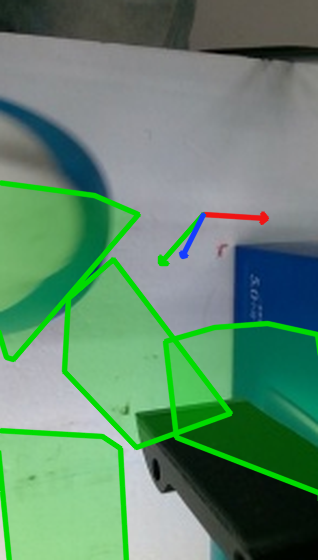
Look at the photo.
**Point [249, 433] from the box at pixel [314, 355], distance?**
Estimated: 20.7 cm.

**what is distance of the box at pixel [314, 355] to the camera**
Close to 28.5 cm.

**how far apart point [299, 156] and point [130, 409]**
I get 23.4 cm.

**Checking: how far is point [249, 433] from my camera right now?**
It's about 9.2 cm away.

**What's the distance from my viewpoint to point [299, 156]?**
Point [299, 156] sits about 37.2 cm away.

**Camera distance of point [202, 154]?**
I'd say 34.0 cm.

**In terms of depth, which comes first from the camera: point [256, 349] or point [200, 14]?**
That's point [256, 349].

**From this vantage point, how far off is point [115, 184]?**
Around 32.0 cm.

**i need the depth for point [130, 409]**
Close to 34.9 cm.

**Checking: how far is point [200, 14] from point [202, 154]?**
Roughly 79.7 cm in a straight line.

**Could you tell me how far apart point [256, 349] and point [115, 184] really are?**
About 15.2 cm.

